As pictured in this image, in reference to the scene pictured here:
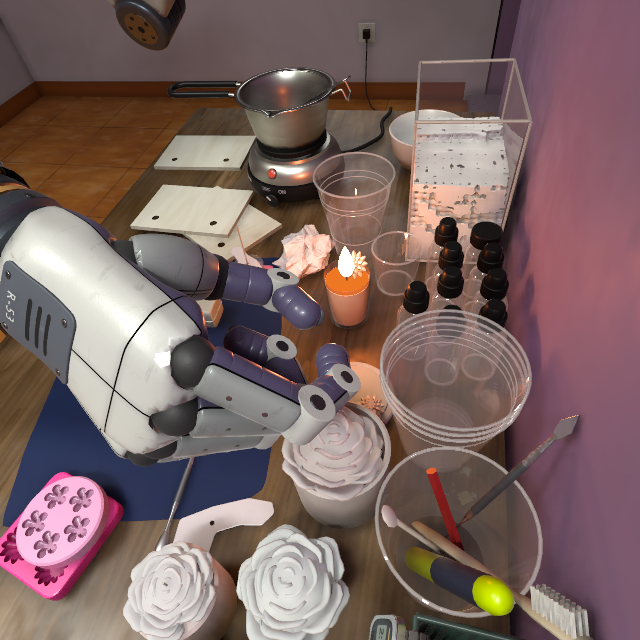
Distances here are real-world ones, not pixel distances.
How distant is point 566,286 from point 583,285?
0.100 feet

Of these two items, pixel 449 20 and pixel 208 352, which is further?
pixel 449 20

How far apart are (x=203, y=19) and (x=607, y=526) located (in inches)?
110.44

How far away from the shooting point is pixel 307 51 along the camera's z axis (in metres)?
2.352

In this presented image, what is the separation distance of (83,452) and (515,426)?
371 millimetres

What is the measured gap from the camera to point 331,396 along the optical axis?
168 millimetres

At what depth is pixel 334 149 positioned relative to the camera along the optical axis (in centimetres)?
60.5

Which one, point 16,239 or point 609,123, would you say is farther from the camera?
point 609,123

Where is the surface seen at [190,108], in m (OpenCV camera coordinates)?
(-0.738, -1.205, 2.591)

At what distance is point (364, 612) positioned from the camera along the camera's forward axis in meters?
0.307

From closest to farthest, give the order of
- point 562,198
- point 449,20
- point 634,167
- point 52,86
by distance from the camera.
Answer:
point 634,167 → point 562,198 → point 449,20 → point 52,86

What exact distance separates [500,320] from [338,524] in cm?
19.9

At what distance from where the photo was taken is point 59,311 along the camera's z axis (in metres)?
0.158

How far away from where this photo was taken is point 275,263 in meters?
0.524

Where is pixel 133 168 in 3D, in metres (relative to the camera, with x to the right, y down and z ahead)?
(-0.906, -0.736, 2.210)

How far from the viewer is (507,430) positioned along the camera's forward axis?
0.396 metres

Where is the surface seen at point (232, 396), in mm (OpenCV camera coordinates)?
(-29, 25, 149)

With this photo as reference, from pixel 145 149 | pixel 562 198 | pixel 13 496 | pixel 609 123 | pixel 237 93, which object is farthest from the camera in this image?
pixel 145 149

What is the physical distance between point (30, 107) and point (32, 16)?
502 millimetres

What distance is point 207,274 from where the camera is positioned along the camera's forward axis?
0.648ft

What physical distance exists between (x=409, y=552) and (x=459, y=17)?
7.972 feet

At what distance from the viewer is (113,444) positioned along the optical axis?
180 mm

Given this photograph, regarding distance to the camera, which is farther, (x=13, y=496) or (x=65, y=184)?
(x=65, y=184)
